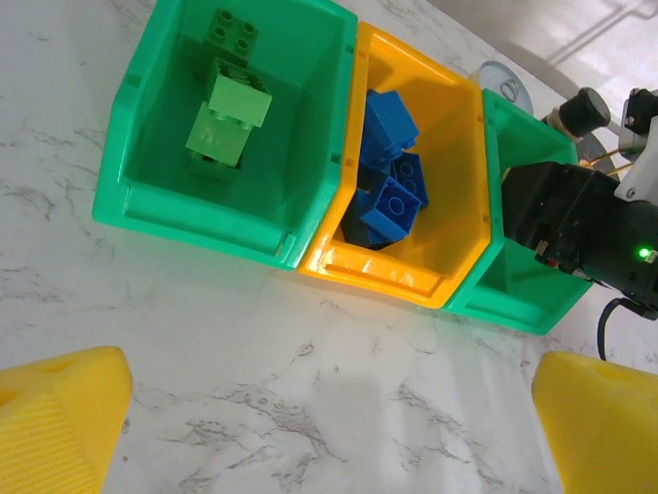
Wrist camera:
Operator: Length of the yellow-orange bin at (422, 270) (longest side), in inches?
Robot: 7 in
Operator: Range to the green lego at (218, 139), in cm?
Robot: 24 cm
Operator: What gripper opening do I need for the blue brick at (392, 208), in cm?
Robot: 4 cm
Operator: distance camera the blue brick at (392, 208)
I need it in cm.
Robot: 29 cm
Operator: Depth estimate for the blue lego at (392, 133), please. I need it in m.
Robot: 0.28 m
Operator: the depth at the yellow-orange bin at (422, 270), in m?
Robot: 0.29 m
